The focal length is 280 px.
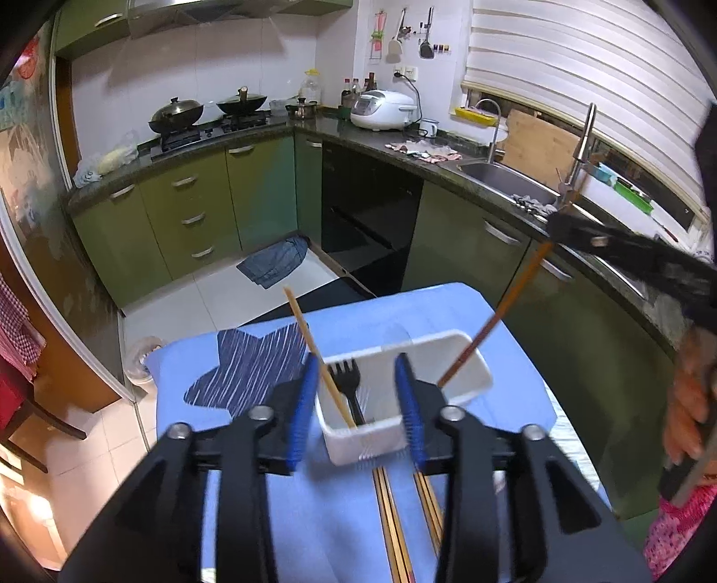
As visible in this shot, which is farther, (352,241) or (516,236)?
(352,241)

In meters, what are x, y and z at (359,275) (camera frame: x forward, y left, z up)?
(1.432, -0.021, 0.100)

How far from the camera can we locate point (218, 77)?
46.66 inches

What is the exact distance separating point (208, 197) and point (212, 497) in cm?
138.0

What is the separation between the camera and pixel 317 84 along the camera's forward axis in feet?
5.165

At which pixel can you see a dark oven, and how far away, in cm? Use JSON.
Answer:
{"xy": [368, 215], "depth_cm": 116.2}

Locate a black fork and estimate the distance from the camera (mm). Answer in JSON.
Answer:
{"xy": [347, 381], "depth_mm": 230}

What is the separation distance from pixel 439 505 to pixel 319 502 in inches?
5.54

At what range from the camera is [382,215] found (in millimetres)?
1090

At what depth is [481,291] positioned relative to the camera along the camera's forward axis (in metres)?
0.858

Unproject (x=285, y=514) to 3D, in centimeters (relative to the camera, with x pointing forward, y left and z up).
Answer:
(23.2, 7.9, -25.0)

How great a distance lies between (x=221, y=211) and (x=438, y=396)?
1.535m

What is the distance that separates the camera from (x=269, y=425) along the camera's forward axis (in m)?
0.075

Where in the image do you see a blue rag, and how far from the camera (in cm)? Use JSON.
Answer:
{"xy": [276, 263], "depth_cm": 165.6}

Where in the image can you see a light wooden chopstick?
(304, 327)

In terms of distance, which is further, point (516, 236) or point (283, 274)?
point (283, 274)

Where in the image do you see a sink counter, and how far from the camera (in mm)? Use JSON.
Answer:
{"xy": [498, 175], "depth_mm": 858}

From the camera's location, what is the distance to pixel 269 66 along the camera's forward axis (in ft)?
4.401

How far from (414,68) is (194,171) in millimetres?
1285

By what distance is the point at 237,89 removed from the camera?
1.326m

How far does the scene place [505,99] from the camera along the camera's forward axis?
37.19 inches

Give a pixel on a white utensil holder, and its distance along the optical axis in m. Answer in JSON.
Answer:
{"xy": [466, 381], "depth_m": 0.233}

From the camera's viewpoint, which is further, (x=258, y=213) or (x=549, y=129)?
(x=258, y=213)
